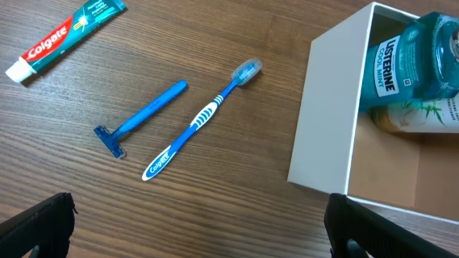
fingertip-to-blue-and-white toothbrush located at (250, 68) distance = 23.3 cm
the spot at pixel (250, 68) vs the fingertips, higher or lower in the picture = Higher
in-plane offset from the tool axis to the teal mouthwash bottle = Right by 17.0 cm, up by 1.2 cm
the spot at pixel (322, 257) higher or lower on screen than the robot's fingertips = Lower
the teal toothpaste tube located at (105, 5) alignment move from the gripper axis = Left by 10.9 cm, up by 5.3 cm
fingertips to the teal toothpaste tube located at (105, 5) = 27.6 cm
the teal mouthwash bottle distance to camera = 20.9 cm
